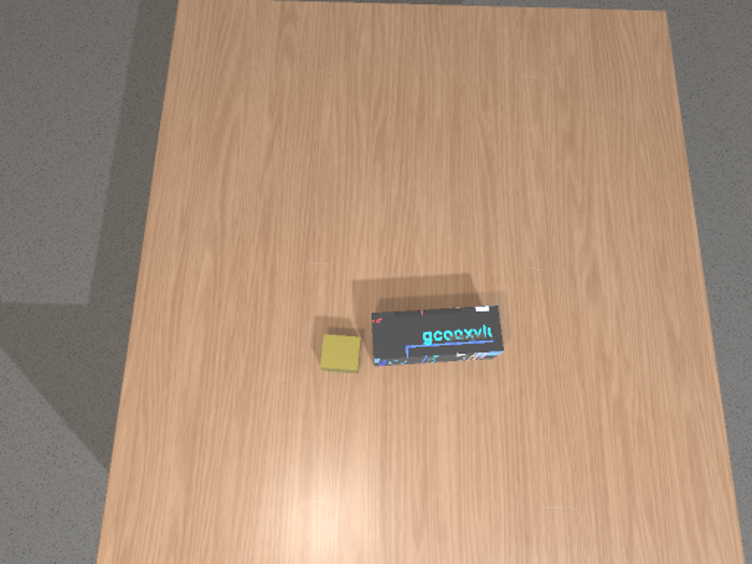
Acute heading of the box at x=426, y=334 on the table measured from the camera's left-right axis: 4 degrees
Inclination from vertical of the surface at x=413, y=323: 90 degrees
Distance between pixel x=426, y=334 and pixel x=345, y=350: 9.5 cm
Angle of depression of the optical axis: 74 degrees
